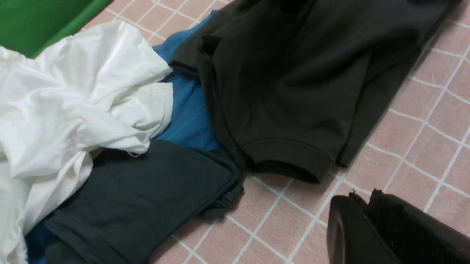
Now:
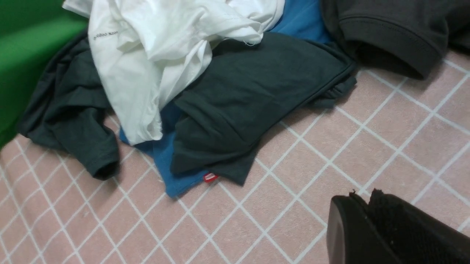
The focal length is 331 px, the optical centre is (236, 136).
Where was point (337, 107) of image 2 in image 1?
[227, 216]
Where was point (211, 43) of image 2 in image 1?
[91, 153]
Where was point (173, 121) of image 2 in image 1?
[45, 242]
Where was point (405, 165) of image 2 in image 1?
out of view
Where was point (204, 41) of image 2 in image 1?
[82, 153]
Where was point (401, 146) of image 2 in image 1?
[290, 256]
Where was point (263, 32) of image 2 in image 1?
[150, 140]
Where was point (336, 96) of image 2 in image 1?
[226, 206]
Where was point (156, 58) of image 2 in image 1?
[22, 175]
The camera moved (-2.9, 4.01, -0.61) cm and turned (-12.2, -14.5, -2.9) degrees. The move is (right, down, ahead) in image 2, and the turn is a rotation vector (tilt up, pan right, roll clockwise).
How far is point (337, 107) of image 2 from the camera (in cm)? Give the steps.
Same point in image 1: (227, 216)
Lens distortion: small
Without the rotation = (227, 216) rotated by (12.2, 14.5, 2.9) degrees = (309, 146)
Parallax in y = 146 - 107 = 39 px
Pixels from centre = 146 - 136 = 10 px
Depth = (focal length × move down - pixels from centre × move ahead) / parallax = (331 × 4.01 - 10 × (-0.61)) / 39 = (1327.31 - (-6.1)) / 39 = 1333.41 / 39 = 34.2 cm
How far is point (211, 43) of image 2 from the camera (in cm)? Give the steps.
Same point in image 1: (91, 153)
Lens distortion: small
Without the rotation = (91, 153) rotated by (12.2, 14.5, 2.9) degrees = (183, 78)
Parallax in y = 78 - 43 = 35 px
Pixels from centre = 78 - 136 = -58 px
Depth = (focal length × move down - pixels from centre × move ahead) / parallax = (331 × 4.01 - (-58) × (-0.61)) / 35 = (1327.31 - 35.38) / 35 = 1291.93 / 35 = 36.9 cm
